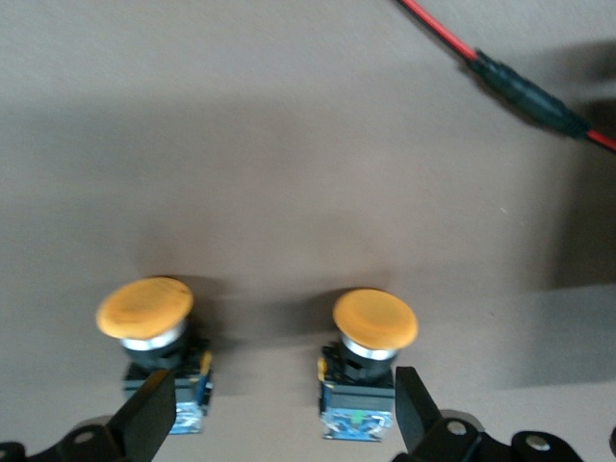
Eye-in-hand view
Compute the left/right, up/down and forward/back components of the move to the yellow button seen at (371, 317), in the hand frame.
right 3.8 centimeters; up 2.3 centimeters; forward 1.1 centimeters

